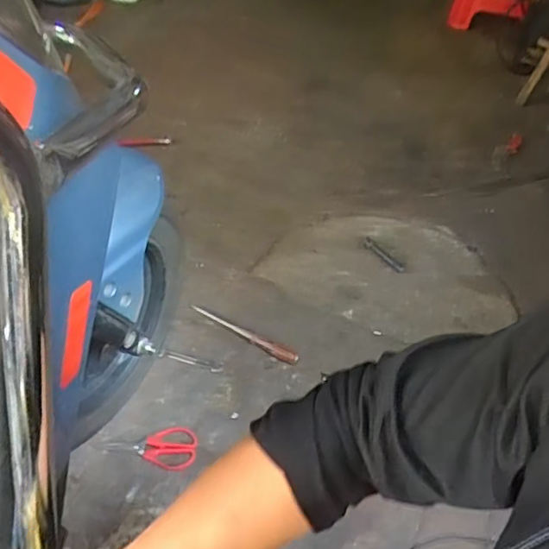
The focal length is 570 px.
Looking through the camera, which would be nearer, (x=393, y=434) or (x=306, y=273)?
(x=393, y=434)

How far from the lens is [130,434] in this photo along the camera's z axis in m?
0.99

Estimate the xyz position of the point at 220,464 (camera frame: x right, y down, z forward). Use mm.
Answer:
(-39, 136, 406)

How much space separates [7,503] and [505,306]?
1115 mm

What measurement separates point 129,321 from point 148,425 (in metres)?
0.39

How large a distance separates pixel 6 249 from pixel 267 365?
0.86 metres

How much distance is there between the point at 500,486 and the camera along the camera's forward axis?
12.23 inches

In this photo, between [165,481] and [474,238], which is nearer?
[165,481]

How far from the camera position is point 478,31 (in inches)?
88.87

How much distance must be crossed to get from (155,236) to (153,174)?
116mm

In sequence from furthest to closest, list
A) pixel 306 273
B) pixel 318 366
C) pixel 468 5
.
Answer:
pixel 468 5 → pixel 306 273 → pixel 318 366

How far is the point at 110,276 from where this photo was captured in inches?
23.73

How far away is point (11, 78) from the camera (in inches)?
11.29

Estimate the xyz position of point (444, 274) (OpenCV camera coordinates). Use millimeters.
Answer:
(405, 1, 1345)

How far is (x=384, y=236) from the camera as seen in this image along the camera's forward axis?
142.1 centimetres

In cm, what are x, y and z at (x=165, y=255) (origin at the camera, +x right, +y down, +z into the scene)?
(-16.3, -2.8, 84.2)

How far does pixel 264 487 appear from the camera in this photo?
0.39 meters

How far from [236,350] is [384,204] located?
0.62m

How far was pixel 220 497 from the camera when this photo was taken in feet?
1.28

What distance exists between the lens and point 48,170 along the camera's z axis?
0.934 feet

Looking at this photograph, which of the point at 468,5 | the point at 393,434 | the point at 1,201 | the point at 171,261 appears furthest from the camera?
the point at 468,5

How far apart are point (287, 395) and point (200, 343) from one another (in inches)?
8.25
